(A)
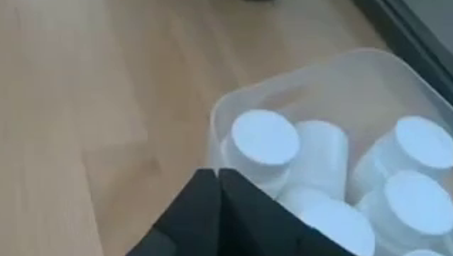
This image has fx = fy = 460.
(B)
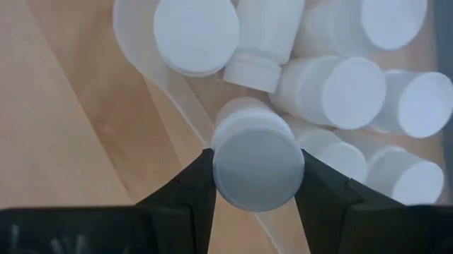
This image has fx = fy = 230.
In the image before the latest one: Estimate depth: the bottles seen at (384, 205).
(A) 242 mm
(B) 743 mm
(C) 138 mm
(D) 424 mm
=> A
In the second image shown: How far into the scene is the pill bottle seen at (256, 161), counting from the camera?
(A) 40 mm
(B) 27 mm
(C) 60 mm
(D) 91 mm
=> D
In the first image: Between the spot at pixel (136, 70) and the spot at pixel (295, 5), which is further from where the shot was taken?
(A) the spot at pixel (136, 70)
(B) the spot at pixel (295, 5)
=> B
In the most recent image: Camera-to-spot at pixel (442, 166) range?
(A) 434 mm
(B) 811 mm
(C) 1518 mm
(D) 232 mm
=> D
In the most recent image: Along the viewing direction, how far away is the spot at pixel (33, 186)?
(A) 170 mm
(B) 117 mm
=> A
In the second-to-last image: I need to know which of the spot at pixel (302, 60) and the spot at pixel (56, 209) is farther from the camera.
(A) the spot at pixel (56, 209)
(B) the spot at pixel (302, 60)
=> B
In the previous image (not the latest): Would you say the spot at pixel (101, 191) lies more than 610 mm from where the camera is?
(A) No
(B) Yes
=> A
